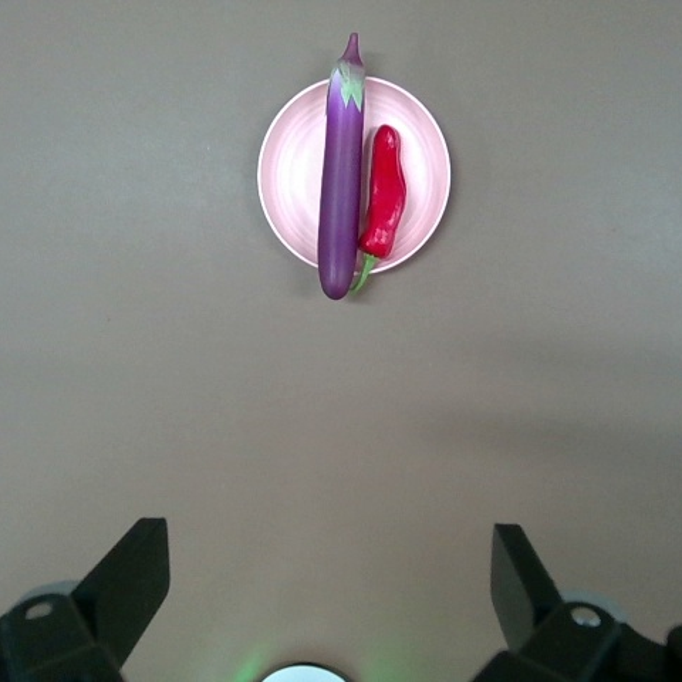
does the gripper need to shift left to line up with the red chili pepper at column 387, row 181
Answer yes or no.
no
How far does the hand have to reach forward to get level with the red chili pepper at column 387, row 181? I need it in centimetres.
That'd be 40.4cm.
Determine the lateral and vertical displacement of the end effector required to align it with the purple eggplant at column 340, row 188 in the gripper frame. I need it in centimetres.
Move 1.5cm left and 18.3cm up.
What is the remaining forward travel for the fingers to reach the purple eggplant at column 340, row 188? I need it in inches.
That'd be 15.2in.
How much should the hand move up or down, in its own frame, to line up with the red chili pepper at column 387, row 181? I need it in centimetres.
It's 19.3cm up in the gripper's frame.
